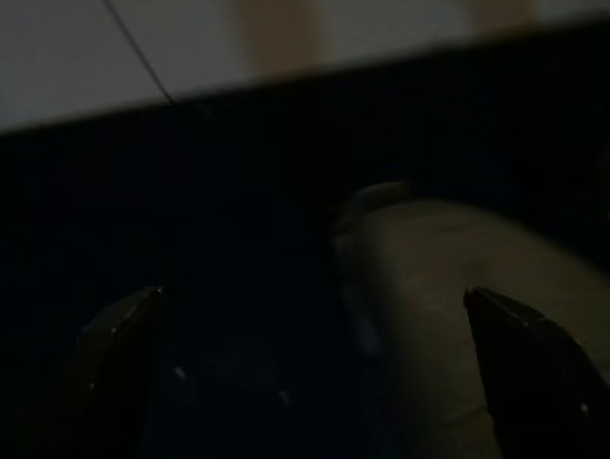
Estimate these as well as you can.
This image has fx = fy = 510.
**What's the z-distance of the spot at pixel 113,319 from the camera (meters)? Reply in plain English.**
Approximately 0.085m.

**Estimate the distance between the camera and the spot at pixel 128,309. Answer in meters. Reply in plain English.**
Depth: 0.090m.

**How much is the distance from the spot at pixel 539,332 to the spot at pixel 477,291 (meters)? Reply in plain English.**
That's roughly 0.022m.

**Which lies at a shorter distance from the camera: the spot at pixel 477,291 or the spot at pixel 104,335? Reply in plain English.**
Pretty sure it's the spot at pixel 104,335.

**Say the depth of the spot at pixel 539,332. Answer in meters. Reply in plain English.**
Maybe 0.085m.

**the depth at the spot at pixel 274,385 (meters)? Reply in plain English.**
About 0.416m.

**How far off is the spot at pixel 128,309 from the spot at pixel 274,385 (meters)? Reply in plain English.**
It's about 0.346m.

